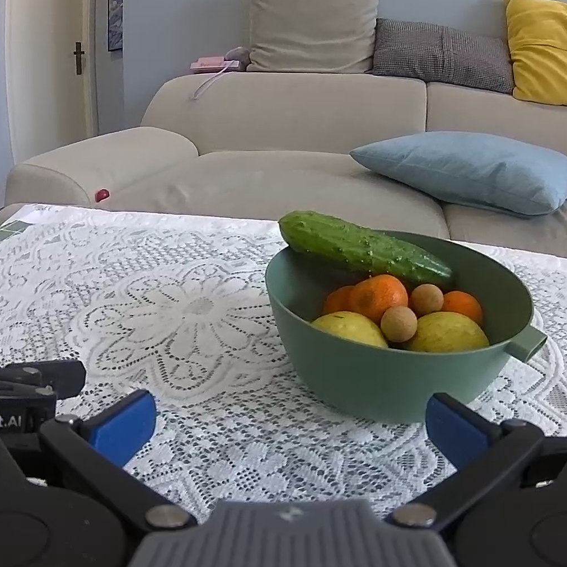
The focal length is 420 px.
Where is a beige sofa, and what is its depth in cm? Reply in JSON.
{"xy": [299, 143], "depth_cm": 127.7}
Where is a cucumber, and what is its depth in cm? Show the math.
Pixel: (363, 249)
Opposite edges: (360, 272), (372, 229)
Span in pixels = sqrt((372 - 360)^2 + (272 - 229)^2) = 45 px
Actual span ≈ 3.6 cm
Depth = focal length * actual span / span in pixels = 420 * 3.6 / 45 = 33.6 cm
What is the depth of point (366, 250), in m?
0.321
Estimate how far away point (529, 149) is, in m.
0.741
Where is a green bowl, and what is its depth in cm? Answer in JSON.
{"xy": [383, 372], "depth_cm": 22.3}
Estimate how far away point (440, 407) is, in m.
0.120
